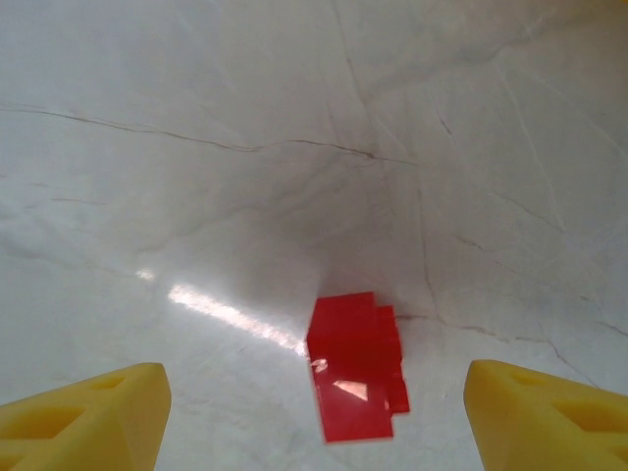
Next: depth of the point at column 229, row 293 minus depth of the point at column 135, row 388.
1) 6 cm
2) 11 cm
1
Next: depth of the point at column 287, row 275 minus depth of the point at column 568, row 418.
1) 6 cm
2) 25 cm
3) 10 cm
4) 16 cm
1
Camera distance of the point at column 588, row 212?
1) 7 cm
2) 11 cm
2
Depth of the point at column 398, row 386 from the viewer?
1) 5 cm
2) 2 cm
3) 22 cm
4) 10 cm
4
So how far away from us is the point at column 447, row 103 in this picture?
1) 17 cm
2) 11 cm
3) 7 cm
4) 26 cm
2
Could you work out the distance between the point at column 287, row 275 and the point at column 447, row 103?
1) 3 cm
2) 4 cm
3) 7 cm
3
